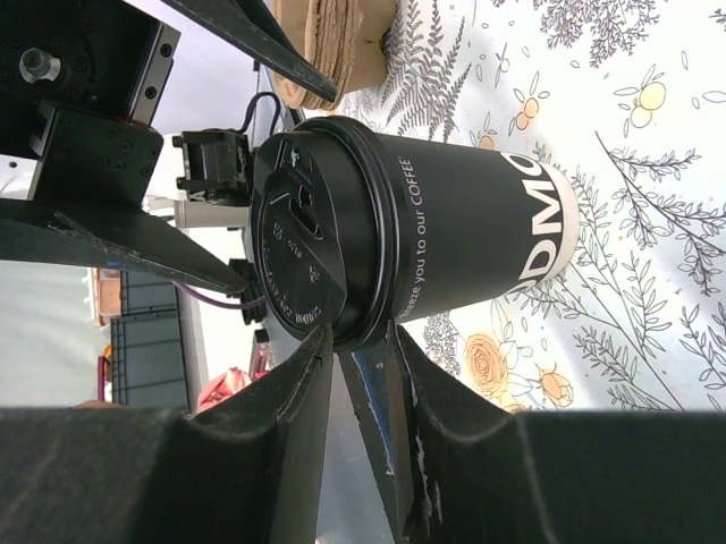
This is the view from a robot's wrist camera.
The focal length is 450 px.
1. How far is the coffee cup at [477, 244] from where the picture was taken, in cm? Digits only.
16.1
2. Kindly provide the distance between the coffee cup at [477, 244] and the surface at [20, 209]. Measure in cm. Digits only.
17.3
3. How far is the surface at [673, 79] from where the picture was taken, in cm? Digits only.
15.5
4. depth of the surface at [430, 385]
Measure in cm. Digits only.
9.2
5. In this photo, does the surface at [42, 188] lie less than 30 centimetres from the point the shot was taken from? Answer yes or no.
Yes.
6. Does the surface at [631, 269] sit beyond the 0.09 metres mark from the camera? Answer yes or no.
Yes.
